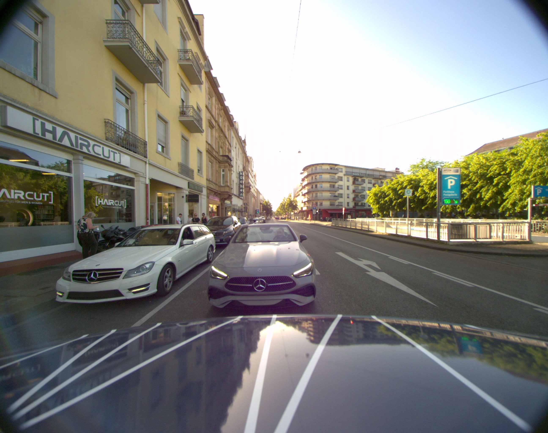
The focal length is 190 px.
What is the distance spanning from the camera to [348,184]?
6471cm

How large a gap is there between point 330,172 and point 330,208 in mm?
11357

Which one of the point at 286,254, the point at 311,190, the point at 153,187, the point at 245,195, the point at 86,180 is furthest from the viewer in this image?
the point at 311,190

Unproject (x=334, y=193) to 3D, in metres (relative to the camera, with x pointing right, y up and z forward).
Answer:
(19.49, 8.03, 62.78)

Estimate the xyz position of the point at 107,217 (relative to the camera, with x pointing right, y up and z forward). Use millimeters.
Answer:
(-9715, 62, 11124)

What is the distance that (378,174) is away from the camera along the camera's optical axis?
7084 cm

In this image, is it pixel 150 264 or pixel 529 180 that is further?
pixel 529 180

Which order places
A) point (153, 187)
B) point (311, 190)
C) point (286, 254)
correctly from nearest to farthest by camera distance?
point (286, 254) < point (153, 187) < point (311, 190)

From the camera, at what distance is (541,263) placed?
6.64m

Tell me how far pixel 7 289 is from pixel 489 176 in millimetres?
28712

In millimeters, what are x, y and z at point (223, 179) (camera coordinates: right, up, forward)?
(-6848, 5182, 25489)

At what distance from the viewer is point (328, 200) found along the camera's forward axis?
61.3 meters

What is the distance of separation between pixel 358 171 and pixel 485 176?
5110 centimetres

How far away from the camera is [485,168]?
1816 centimetres

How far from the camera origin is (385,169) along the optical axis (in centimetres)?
7786

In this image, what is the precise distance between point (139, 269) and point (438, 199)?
43.6 ft

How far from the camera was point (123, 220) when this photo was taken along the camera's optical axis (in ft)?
34.8

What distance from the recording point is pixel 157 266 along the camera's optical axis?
152 inches

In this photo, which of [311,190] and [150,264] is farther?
[311,190]

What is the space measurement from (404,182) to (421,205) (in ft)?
13.7

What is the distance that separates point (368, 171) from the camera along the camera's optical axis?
6856 centimetres

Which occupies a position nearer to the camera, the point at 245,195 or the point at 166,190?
the point at 166,190

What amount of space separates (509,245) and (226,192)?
23.0 m
